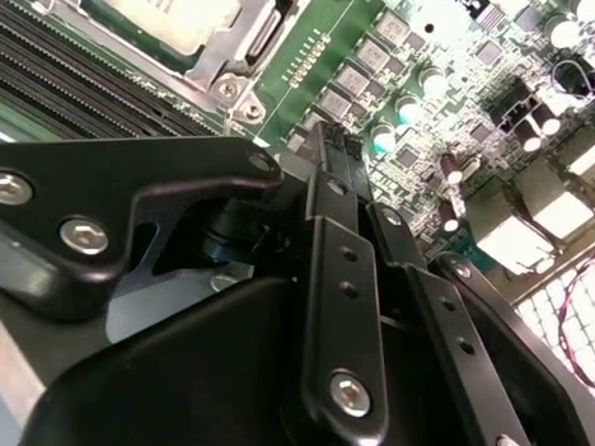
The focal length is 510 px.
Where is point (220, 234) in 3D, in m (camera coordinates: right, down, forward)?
(-0.018, 0.003, 0.115)

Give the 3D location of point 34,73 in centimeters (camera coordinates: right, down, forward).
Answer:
(-10.1, -5.8, 19.4)

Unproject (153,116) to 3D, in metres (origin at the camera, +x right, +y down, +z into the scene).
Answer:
(-0.055, -0.041, 0.195)

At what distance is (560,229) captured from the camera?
7.10 inches

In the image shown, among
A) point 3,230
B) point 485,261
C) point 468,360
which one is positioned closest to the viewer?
point 3,230

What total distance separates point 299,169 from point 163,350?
81 mm

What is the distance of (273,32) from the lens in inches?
6.85

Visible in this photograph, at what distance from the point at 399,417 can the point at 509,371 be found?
0.042 m

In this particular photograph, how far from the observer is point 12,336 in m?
0.067

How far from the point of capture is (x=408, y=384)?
86 mm

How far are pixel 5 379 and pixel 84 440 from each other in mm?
24

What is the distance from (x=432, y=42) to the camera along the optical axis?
176 millimetres

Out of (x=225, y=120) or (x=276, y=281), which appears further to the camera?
(x=225, y=120)

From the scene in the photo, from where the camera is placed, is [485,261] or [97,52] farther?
[485,261]

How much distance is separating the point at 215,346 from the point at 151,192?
0.033 meters

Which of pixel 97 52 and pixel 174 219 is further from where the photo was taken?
pixel 97 52

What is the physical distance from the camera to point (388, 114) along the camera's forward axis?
0.192 meters

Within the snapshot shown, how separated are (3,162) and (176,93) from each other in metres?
0.123

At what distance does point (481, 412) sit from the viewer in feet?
0.253

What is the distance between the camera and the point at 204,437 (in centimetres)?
6.0

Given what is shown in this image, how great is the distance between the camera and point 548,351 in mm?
113

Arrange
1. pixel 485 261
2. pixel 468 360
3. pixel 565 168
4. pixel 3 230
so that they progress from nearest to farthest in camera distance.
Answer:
pixel 3 230 < pixel 468 360 < pixel 565 168 < pixel 485 261

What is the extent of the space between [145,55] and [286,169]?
8.5 centimetres
